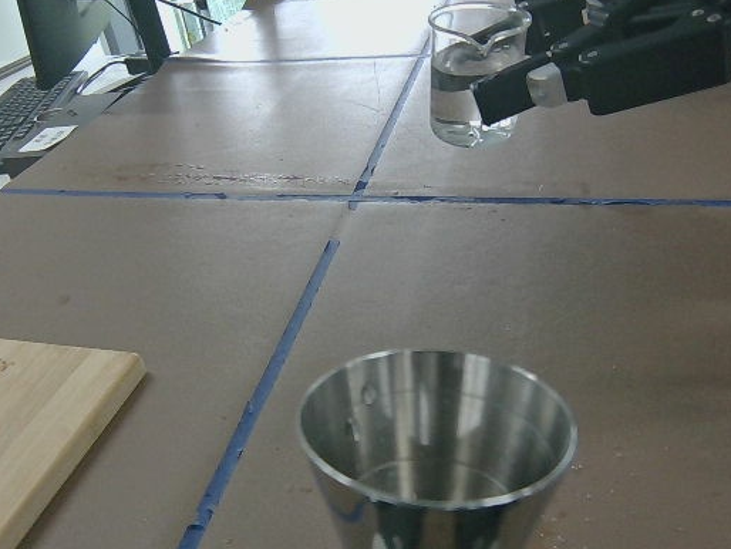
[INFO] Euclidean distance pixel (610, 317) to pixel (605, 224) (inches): 4.7
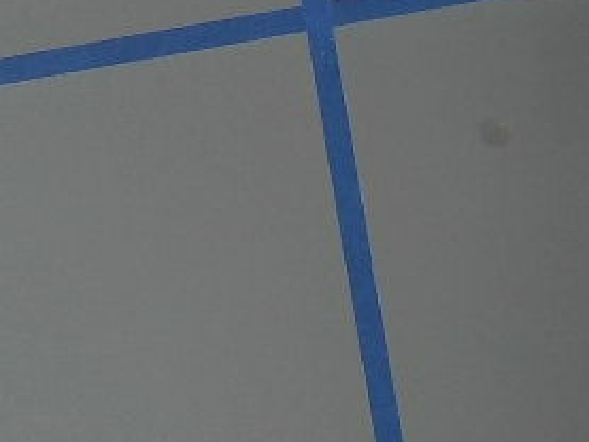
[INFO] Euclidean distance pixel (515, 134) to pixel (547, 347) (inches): 3.2
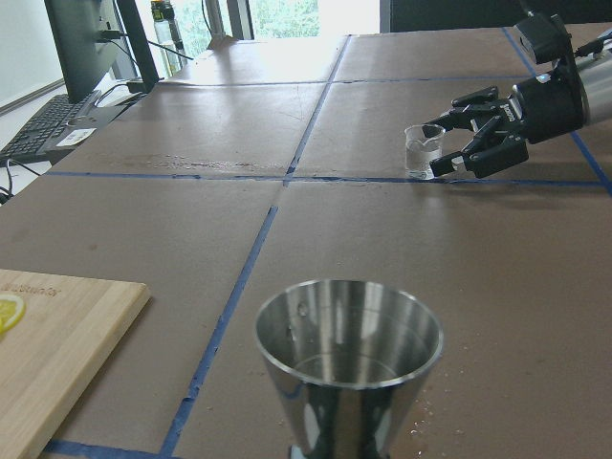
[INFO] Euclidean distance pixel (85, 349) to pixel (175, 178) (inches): 12.8
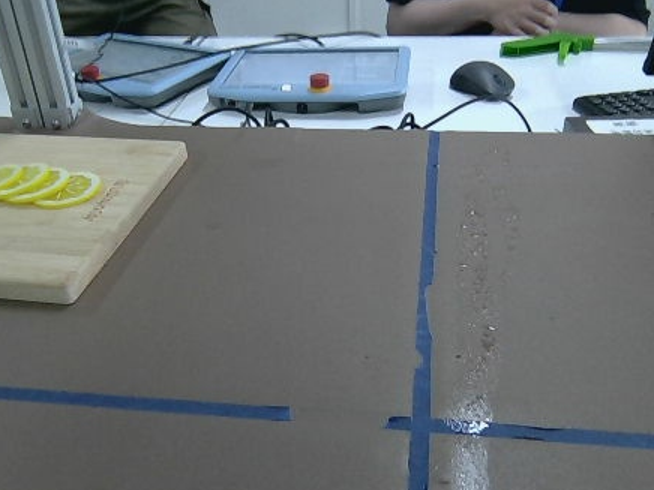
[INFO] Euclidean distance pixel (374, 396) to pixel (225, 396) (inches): 3.3
